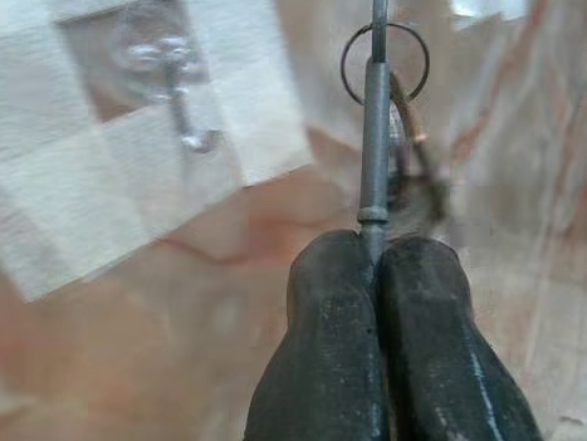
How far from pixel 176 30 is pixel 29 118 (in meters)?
0.04

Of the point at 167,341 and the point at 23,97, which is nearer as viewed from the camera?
the point at 23,97

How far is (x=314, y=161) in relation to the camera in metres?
0.19

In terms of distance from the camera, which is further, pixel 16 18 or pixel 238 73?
pixel 238 73

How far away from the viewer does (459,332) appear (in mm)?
65

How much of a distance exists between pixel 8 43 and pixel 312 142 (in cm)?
10.0

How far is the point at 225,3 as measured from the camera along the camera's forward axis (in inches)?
5.83

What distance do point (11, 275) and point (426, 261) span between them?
0.09m

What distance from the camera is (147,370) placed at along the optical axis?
0.502 ft

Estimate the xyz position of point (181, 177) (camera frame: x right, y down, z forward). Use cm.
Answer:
(-3.1, -1.2, 14.8)

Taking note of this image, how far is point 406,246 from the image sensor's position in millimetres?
93

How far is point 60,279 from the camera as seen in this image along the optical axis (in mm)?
129

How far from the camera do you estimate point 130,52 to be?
13.1 cm

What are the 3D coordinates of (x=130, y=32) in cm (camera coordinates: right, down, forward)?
(-4.0, -4.6, 13.0)

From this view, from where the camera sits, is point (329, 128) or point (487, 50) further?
point (487, 50)

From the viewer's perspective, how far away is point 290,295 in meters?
0.08

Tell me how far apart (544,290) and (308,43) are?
0.42m

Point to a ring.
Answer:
(385, 59)
